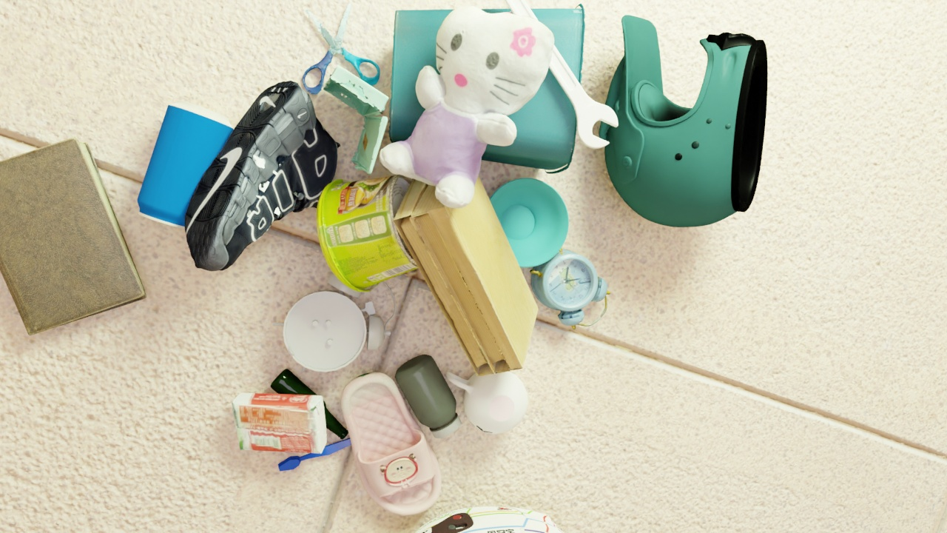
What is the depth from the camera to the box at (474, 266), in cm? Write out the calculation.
Edge pixels: (420, 182), (515, 370)
True size parallel to the image plane ≈ 26.5 cm
Size in the image = √((515 - 420)² + (370 - 182)²) = 211 px
Focal length ≈ 680 px
Distance from the camera = focal length × true size / size in the image = 680 × 26.5 / 211 = 85.4 cm
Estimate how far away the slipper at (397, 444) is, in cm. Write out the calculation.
Edge pixels: (352, 379), (421, 512)
True size parallel to the image plane ≈ 20.4 cm
Size in the image = √((421 - 352)² + (512 - 379)²) = 150 px
Distance from the camera = focal length × true size / size in the image = 680 × 20.4 / 150 = 92.5 cm
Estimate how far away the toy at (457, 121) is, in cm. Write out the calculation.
Edge pixels: (534, 17), (442, 204)
True size parallel to the image plane ≈ 22.2 cm
Size in the image = √((534 - 442)² + (204 - 17)²) = 208 px
Distance from the camera = focal length × true size / size in the image = 680 × 22.2 / 208 = 72.6 cm
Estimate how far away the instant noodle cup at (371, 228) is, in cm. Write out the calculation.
Edge pixels: (367, 179), (367, 290)
True size parallel to the image plane ≈ 13.9 cm
Size in the image = 290 - 179 = 111 px
Distance from the camera = focal length × true size / size in the image = 680 × 13.9 / 111 = 85.2 cm
